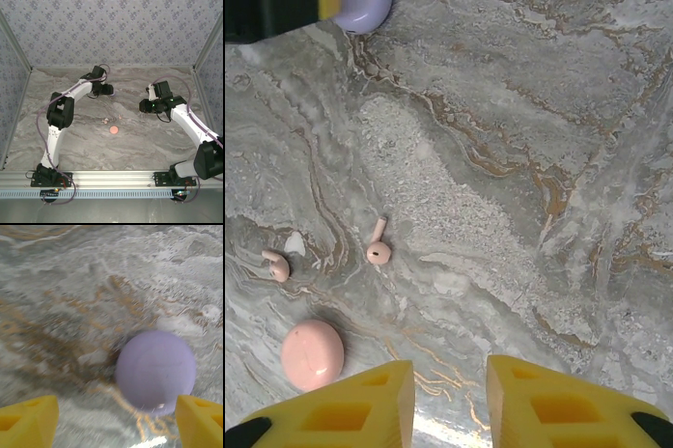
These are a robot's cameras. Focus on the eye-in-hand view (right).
hand lateral shift for the round pink case @ (311, 354): 0.094m left
